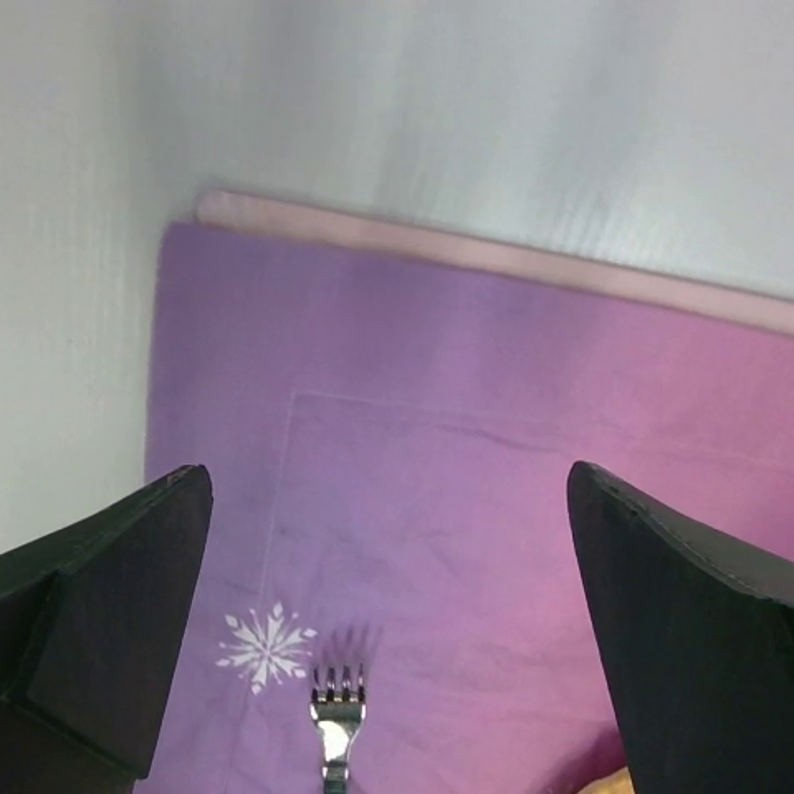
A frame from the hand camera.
<question>If the robot moves its gripper to the right, does the gripper move away from the fork at column 338, row 710?
[A] Yes
[B] No</question>
<answer>[A] Yes</answer>
<question>On the screen, which way vertically is the purple placemat at column 386, row 412 from the fork at column 338, row 710? Up or down?
[A] up
[B] down</question>
<answer>[A] up</answer>
